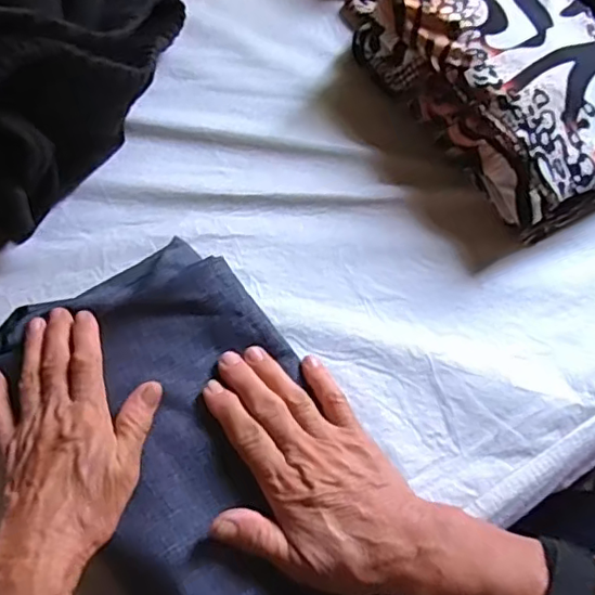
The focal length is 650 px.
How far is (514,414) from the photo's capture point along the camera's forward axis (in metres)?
0.460

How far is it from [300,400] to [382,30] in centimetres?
31.0

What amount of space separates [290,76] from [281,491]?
0.362 meters

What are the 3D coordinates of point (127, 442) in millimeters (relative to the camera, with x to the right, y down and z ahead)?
(-102, 86, 386)

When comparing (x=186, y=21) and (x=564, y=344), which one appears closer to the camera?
(x=564, y=344)

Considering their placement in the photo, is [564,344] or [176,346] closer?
[176,346]

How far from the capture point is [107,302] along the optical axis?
45.1 centimetres

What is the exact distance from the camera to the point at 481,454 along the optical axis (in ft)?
1.480

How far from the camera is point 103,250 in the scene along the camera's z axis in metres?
0.490

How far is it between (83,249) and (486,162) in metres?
0.312

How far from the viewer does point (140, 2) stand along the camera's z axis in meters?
0.506

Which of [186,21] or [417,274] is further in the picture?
[186,21]

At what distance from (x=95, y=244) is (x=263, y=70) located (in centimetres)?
21.9

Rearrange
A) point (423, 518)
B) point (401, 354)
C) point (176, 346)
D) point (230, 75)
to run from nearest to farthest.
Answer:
point (423, 518) → point (176, 346) → point (401, 354) → point (230, 75)

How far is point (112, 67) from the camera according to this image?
1.463 ft

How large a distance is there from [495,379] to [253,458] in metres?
0.190

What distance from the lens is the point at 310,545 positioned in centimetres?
36.3

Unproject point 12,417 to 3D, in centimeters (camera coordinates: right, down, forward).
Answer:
(-18.1, 7.6, 40.7)

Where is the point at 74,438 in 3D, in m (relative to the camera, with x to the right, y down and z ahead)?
(-0.130, 0.082, 0.376)

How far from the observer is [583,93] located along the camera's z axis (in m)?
0.488

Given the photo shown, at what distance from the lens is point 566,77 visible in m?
0.490

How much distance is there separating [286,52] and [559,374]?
0.355 metres

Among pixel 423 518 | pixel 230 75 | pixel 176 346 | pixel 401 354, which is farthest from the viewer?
pixel 230 75
